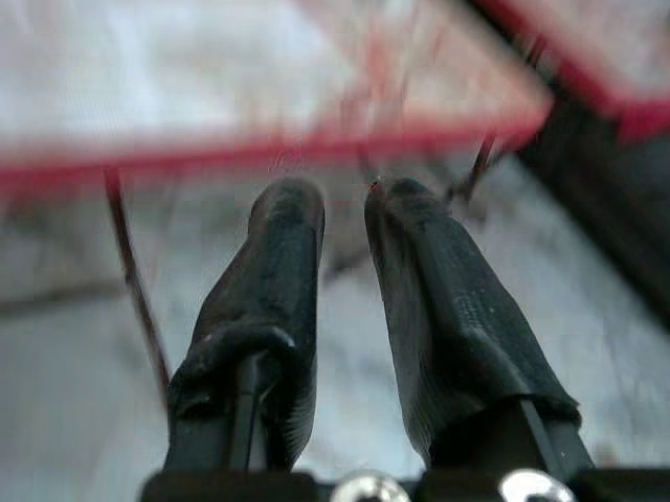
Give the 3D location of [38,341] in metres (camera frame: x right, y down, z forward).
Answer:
(-0.562, 0.174, 0.802)

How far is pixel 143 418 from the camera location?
803 millimetres

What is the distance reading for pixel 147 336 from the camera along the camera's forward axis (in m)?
0.828

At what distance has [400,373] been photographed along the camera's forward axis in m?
0.078

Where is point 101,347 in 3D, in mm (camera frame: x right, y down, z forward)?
(-451, 189, 817)

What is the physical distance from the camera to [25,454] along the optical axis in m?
0.776

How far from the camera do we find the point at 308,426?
80mm

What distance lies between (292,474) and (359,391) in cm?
88.5

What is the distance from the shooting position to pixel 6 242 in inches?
32.77

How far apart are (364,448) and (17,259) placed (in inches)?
30.73

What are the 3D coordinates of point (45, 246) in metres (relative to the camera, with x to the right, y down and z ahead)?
(-0.582, -0.009, 0.850)

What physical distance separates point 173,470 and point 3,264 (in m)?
0.979

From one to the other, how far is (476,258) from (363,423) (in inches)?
34.10

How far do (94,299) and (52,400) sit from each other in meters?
0.197

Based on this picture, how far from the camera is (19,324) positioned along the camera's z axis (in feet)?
2.626

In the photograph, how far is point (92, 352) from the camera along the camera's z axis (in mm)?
813

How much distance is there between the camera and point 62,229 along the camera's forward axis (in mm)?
875

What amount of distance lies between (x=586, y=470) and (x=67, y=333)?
0.942m
